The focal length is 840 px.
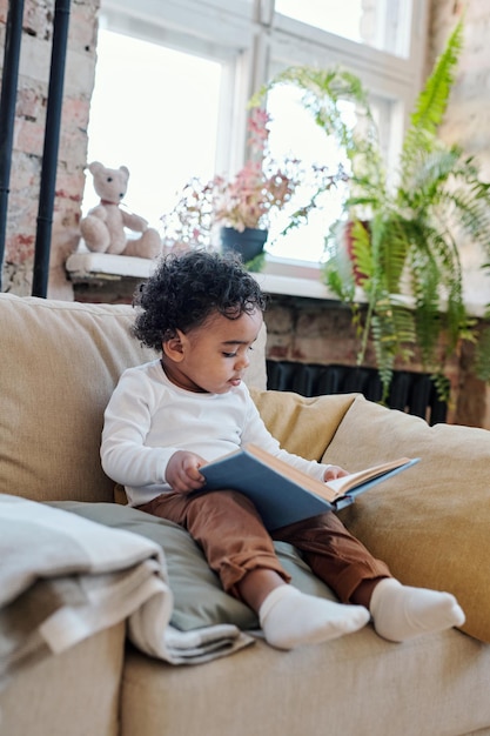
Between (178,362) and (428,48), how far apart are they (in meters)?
2.32

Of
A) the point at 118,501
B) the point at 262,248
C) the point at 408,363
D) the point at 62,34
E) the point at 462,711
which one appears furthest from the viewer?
the point at 408,363

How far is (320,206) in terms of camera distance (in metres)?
2.89

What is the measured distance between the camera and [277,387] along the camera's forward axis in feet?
9.19

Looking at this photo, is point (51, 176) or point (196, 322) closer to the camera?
point (196, 322)

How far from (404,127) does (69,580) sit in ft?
9.19

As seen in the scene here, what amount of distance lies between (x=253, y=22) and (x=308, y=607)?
241 cm

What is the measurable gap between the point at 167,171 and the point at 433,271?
967 mm

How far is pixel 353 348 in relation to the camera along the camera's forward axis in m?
3.14

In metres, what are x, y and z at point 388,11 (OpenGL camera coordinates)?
(0.57, 1.43, -3.36)

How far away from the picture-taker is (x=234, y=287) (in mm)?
1625

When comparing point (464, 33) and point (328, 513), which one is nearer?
point (328, 513)

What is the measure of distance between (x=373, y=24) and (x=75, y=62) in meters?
1.52

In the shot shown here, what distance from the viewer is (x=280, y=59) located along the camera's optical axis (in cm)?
305

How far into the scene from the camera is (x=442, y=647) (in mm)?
1254

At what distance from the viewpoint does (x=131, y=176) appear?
2779 millimetres

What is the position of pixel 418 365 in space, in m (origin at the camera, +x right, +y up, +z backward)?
(0.68, 0.01, -3.29)

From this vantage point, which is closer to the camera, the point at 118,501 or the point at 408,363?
the point at 118,501

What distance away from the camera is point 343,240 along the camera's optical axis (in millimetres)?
2928

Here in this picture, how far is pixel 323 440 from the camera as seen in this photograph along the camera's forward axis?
5.82ft

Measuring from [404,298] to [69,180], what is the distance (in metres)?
1.26

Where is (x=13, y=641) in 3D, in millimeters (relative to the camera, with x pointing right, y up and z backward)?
(-250, -295, -909)

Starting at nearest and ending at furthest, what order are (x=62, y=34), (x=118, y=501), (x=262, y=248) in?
(x=118, y=501)
(x=62, y=34)
(x=262, y=248)
